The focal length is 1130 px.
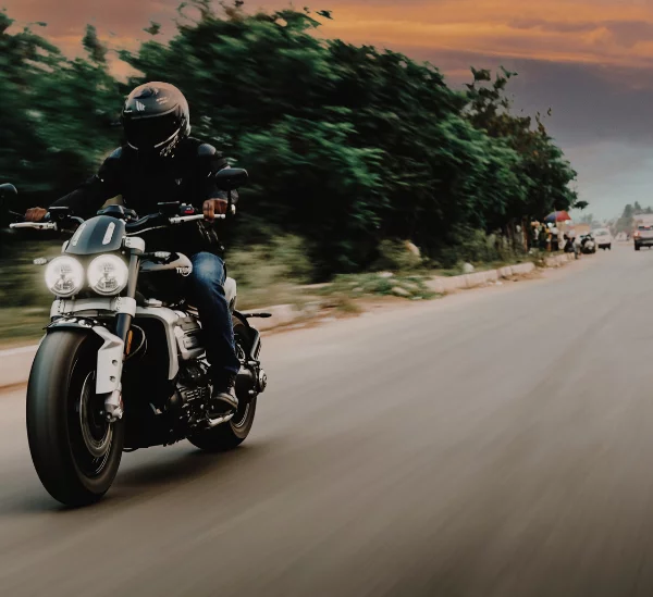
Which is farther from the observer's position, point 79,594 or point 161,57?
point 161,57

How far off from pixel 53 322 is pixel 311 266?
16.3 meters

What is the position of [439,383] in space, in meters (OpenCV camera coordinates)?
(0.87, 0.65, 8.70)

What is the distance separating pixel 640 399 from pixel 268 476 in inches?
129

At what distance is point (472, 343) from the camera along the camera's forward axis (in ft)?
38.6

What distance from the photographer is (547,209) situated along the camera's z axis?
56.4 meters

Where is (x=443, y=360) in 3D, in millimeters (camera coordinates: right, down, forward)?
(1064, 564, 10266)

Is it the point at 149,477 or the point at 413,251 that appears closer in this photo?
the point at 149,477

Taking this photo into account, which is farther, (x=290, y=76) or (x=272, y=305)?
(x=290, y=76)

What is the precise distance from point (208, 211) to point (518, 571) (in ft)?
7.31

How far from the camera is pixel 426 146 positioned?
25.6 meters

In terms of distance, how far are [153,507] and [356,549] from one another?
1106mm

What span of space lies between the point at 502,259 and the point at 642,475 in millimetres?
31950

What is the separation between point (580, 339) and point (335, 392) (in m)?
4.12

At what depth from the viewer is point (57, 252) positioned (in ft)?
49.6

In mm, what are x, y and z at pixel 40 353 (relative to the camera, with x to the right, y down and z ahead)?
(-1148, 223, 4535)

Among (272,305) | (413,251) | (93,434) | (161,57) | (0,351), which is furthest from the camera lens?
(413,251)

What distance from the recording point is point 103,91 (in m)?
17.6

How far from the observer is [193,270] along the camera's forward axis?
211 inches

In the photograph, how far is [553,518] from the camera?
451 cm

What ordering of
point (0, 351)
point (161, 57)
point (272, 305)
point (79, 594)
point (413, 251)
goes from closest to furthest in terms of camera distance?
point (79, 594)
point (0, 351)
point (272, 305)
point (161, 57)
point (413, 251)

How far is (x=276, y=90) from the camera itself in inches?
877

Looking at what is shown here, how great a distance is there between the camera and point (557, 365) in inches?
376
